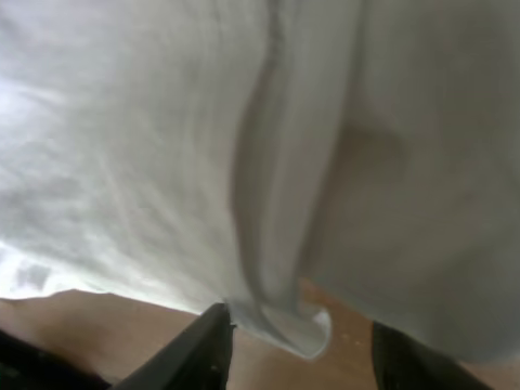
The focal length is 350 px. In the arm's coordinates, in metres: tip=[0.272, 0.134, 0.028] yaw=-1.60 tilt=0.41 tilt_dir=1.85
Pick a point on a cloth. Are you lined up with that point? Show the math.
Cloth: pixel (306, 157)
Going straight down, the gripper lands at: (341, 242)
Gap right in the image ≈ -0.013 m
Gap up in the image ≈ 0.032 m
Image right, in the arm's axes = (cos(yaw), sin(yaw)) = (cos(-1.60), sin(-1.60)) = (-0.029, -1.000)
Image up, in the arm's axes = (-sin(yaw), cos(yaw)) = (1.000, -0.029)
Move = gap right · image right + gap up · image up = -0.013 · (-0.029, -1.000) + 0.032 · (1.000, -0.029) = (0.032, 0.012) m
Target = tip + move = (0.272, 0.134) + (0.032, 0.012) = (0.304, 0.146) m
Distance to move = √(0.032² + 0.012²) = 0.034 m
Lined up (within 0.02 m)? 0.034 ≥ 0.02, so no
